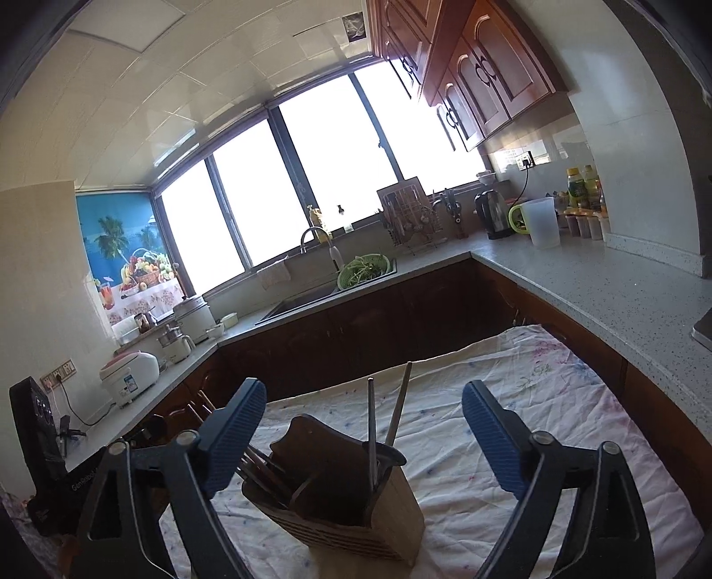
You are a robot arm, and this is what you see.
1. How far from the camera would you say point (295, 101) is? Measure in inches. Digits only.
64.1
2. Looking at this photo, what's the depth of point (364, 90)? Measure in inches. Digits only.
61.5
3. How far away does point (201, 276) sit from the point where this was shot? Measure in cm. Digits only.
212.2
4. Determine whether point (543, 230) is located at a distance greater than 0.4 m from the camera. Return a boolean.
True
